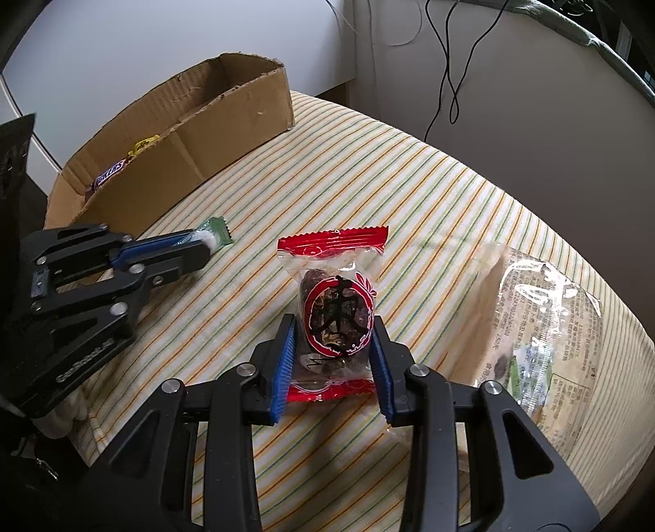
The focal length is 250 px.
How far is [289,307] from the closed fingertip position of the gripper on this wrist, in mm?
26

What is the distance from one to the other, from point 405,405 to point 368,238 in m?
0.076

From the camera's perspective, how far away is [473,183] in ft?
0.544

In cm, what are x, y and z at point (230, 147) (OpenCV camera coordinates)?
(-8.0, -8.9, 17.9)

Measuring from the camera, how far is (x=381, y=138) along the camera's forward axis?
0.630ft

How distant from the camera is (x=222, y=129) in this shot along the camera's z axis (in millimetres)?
159

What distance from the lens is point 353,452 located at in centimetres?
9.8

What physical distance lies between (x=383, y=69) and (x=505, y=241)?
0.504m

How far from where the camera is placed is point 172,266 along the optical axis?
0.374 ft

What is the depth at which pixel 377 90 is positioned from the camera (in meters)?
0.492

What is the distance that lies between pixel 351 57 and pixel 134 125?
1.603 feet

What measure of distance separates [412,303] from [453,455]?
0.309ft

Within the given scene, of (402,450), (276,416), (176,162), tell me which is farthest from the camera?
(176,162)

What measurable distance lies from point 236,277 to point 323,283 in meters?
0.071

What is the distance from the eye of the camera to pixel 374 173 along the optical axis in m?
0.174

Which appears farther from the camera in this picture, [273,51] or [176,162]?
[273,51]

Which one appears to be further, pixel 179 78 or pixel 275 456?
pixel 179 78

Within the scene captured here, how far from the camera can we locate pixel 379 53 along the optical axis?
407mm

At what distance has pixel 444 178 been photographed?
0.553ft

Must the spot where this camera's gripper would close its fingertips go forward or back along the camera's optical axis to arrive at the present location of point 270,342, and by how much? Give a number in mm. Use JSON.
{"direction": "back", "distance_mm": 34}

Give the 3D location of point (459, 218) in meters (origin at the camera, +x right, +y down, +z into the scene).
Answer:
(0.088, -0.027, 0.152)

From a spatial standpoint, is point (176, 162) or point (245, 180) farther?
point (245, 180)

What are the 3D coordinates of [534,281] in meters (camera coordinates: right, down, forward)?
(0.104, 0.011, 0.097)

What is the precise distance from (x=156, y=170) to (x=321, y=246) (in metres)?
0.135

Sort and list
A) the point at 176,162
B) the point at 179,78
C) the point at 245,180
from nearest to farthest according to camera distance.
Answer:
1. the point at 176,162
2. the point at 245,180
3. the point at 179,78

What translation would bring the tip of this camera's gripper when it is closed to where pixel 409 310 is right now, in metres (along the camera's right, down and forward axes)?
(0.042, -0.009, 0.000)

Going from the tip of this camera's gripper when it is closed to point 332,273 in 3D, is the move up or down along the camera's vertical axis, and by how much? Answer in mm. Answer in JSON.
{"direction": "up", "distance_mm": 30}
